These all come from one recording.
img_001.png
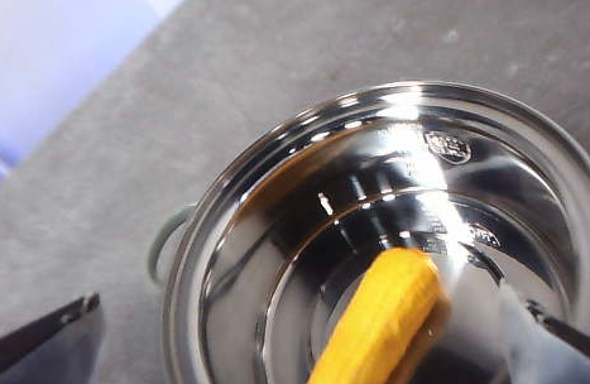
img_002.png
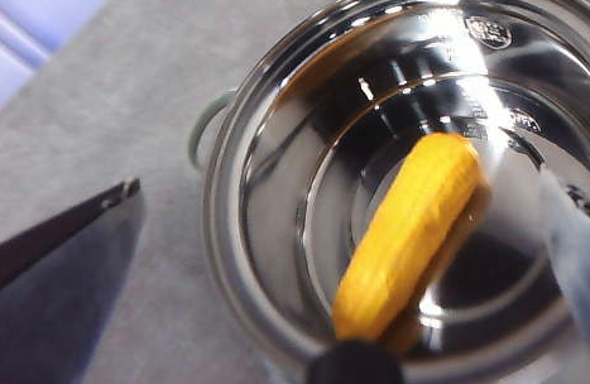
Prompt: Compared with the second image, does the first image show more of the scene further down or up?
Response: up

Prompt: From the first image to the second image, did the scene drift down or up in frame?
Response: up

